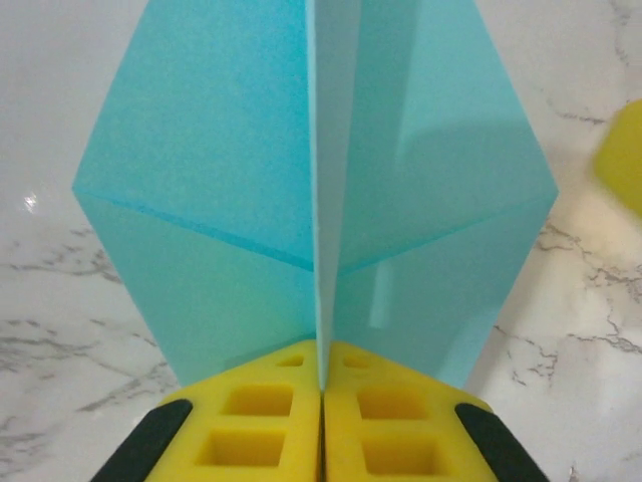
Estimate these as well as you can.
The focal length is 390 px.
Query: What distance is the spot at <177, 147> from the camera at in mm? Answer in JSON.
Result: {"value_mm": 94}
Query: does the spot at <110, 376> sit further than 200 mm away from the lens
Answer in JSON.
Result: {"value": false}
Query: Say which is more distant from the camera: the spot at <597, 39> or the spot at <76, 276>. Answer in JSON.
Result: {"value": "spot at <597, 39>"}
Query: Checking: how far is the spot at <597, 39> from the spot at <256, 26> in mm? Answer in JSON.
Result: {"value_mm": 106}
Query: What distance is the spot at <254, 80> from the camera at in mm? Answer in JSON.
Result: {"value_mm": 97}
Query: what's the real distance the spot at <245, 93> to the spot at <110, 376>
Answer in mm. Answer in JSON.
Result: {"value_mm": 81}
